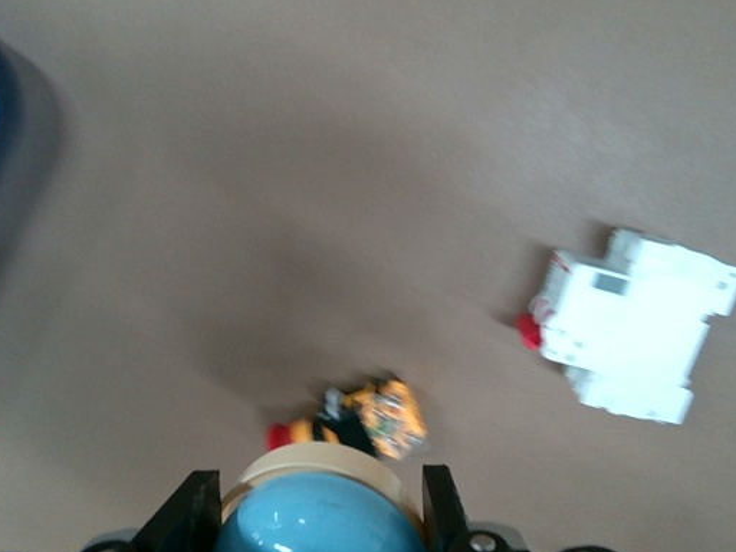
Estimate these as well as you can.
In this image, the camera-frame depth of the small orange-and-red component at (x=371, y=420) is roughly 27.0 centimeters.
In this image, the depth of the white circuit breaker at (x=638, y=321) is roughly 23.6 centimeters.
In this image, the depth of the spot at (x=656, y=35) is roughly 24.2 centimeters.
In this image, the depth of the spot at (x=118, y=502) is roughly 33.2 centimeters.
